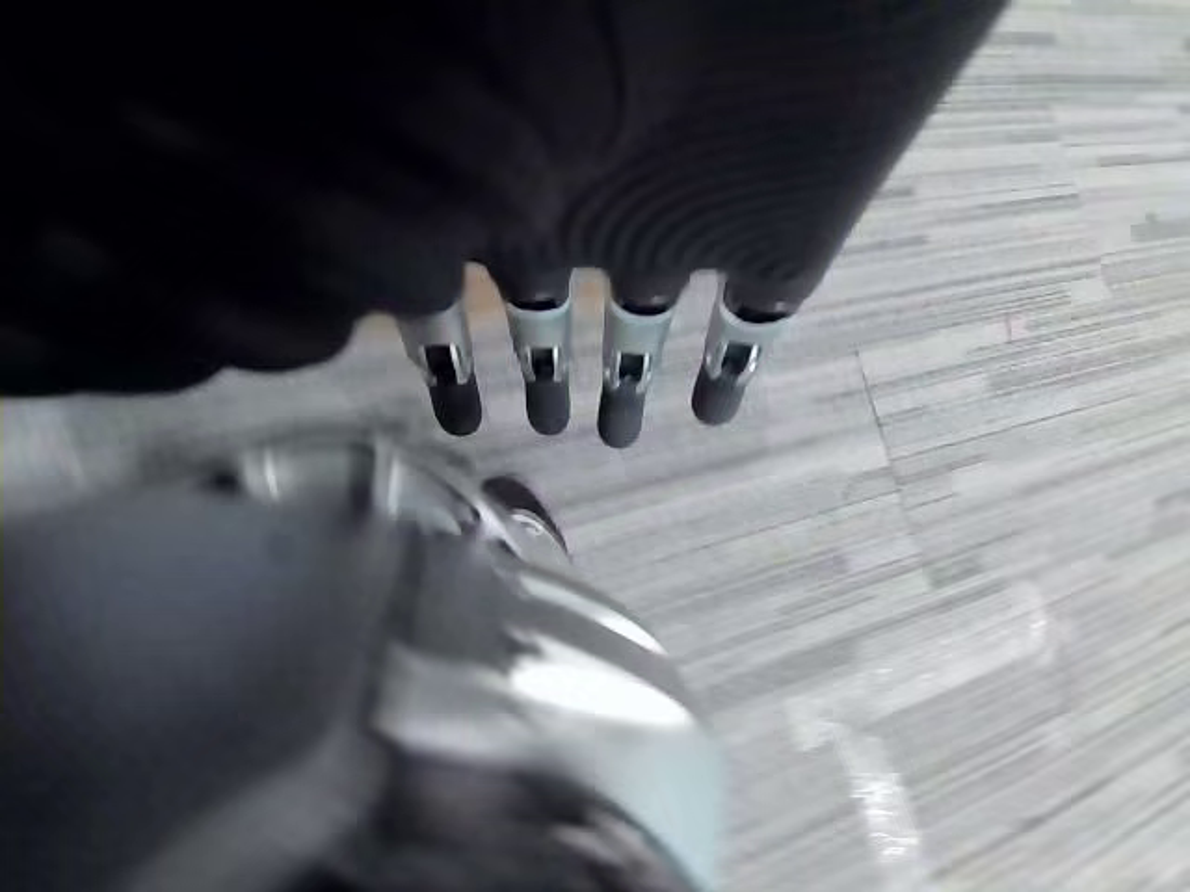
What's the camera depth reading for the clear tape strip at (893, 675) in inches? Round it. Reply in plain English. Looking through the camera, the clear tape strip at (893, 675) is about 28 inches away.
